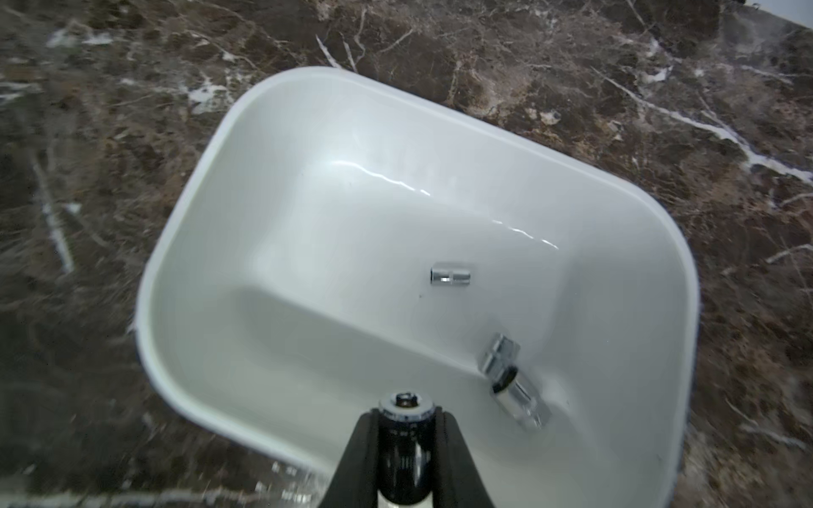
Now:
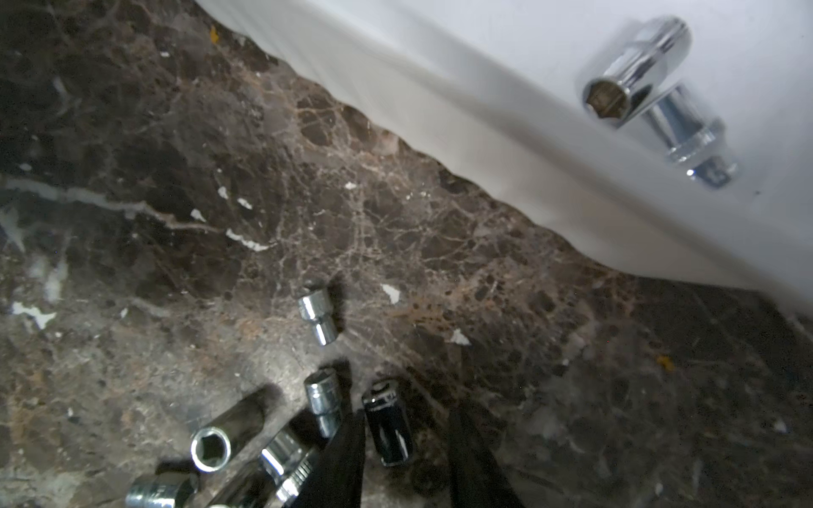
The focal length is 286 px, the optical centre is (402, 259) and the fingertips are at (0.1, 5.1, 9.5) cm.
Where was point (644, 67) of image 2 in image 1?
[492, 362]
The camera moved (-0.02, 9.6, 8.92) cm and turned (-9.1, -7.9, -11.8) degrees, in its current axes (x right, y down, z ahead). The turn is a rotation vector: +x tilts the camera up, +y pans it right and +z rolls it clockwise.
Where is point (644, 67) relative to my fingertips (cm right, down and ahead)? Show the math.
Match in image 1: (492, 362)
Lens distortion: small, but non-square pixels can throw off triangulation
Depth by eye ≈ 8.3 cm
Right of the camera ≈ 7.1 cm
Down from the camera ≈ -5.2 cm
From the fingertips = (right, down, depth) − fingertips = (7.1, -5.2, 8.3) − (0.1, 5.1, 9.5) = (7.0, -10.3, -1.2) cm
If I closed now, would that point be between the fingertips? no
